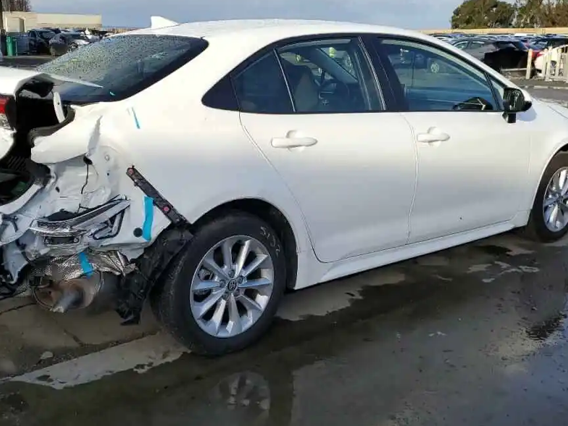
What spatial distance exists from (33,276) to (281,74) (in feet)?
5.70

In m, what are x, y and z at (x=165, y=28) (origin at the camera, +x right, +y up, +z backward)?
(-0.78, 1.22, -4.38)

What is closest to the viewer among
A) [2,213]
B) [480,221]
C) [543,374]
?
[2,213]

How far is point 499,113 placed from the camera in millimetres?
4967

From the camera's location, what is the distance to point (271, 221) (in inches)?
148

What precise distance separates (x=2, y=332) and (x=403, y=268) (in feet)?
9.35

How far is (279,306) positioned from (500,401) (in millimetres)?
1495

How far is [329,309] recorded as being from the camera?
14.4ft

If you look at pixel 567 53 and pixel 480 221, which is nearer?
pixel 480 221

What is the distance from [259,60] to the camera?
3.75m

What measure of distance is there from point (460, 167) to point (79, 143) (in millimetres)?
2623

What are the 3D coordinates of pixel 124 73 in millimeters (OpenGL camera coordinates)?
(-862, 755, -3589)

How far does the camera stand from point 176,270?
335cm

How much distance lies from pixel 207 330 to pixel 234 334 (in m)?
0.19

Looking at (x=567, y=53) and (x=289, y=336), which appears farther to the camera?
(x=567, y=53)

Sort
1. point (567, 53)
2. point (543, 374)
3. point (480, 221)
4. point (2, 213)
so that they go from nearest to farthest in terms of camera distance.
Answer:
1. point (2, 213)
2. point (543, 374)
3. point (480, 221)
4. point (567, 53)

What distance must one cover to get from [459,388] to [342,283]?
4.77 ft

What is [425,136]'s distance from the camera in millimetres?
4345

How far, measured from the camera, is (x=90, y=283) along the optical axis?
3.30m

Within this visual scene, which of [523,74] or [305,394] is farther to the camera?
[523,74]

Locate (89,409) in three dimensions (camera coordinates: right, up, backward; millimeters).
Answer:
(-916, -927, -3171)

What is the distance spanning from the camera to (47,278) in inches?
129

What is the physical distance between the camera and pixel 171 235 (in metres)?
3.33
